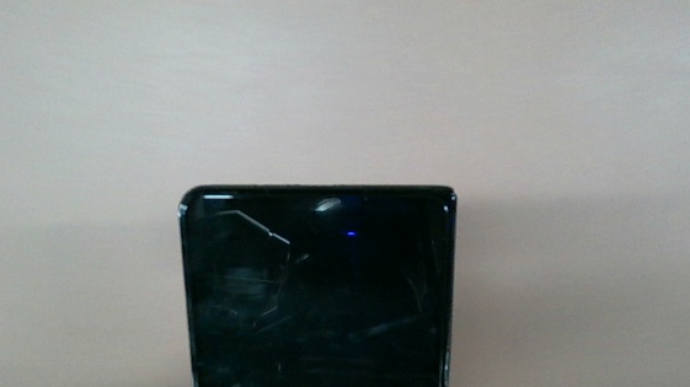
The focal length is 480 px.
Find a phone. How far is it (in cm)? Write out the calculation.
Pixel: (319, 285)
Endpoints: (193, 369), (447, 369)
Apparent span = 447 - 193 = 254 px
Actual span: about 6.8 cm
Depth = focal length * actual span / apparent span = 480 * 6.8 / 254 = 12.9 cm
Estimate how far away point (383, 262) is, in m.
0.118
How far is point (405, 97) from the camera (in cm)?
25.4
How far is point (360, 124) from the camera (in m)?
0.256
